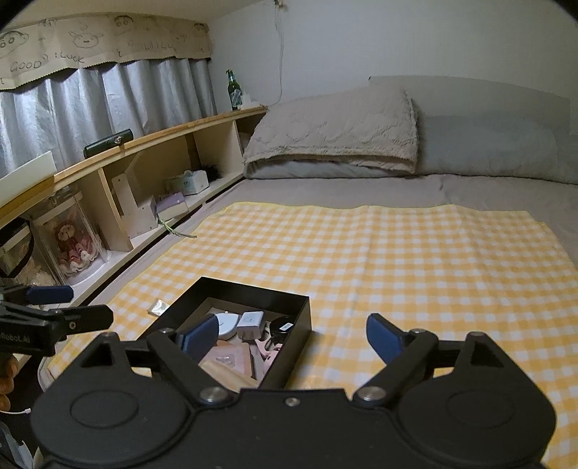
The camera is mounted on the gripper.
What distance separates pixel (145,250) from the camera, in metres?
0.707 metres
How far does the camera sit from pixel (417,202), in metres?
0.731 metres
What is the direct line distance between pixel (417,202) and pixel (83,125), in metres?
1.181 metres
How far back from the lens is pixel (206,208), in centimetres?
90.2 centimetres
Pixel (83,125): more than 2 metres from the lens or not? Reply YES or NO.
NO
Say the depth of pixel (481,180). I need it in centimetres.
80.6 centimetres
